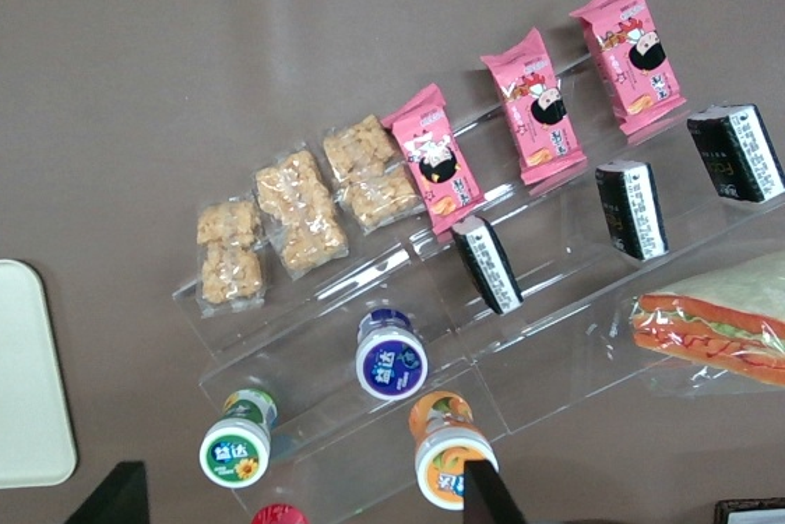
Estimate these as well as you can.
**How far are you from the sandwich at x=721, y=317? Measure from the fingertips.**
~33.0 centimetres

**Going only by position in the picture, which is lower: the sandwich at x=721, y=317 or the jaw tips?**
the jaw tips

